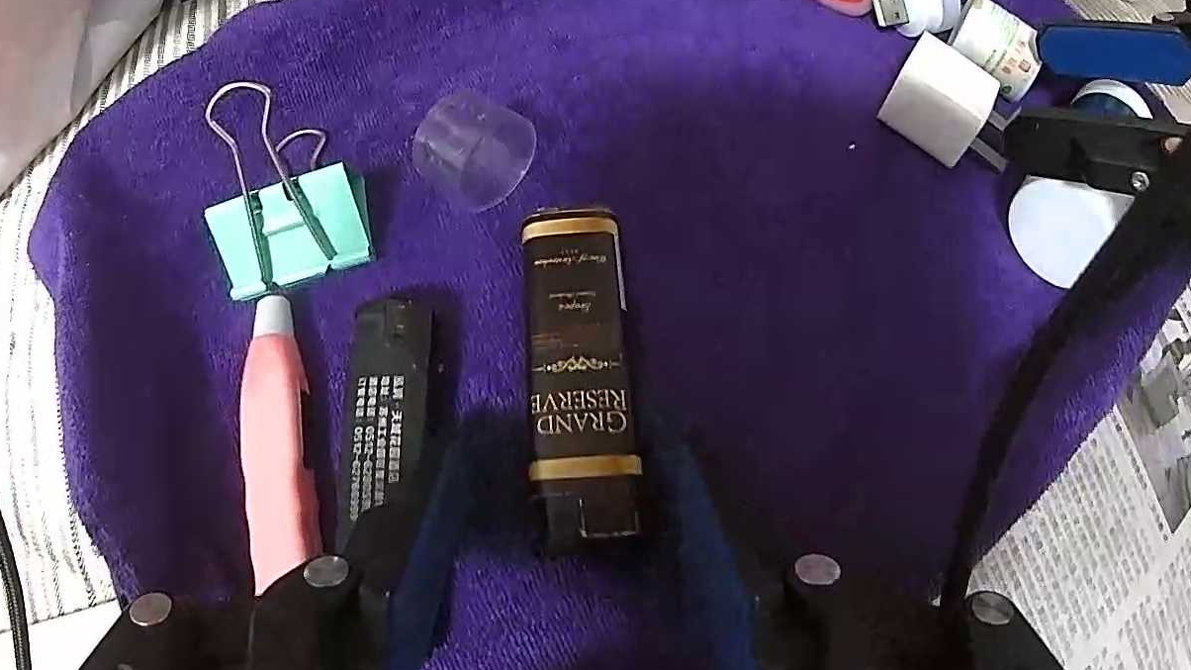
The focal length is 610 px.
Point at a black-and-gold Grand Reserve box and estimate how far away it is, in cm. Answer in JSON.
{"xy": [580, 364], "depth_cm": 12.7}
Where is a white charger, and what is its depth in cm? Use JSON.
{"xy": [941, 99], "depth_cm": 13.9}
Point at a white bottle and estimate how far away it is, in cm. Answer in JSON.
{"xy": [1058, 228], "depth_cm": 12.4}
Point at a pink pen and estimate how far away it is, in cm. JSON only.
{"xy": [279, 444], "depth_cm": 12.1}
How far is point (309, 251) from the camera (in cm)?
14.5
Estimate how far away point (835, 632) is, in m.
0.061
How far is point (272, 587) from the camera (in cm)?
6.9
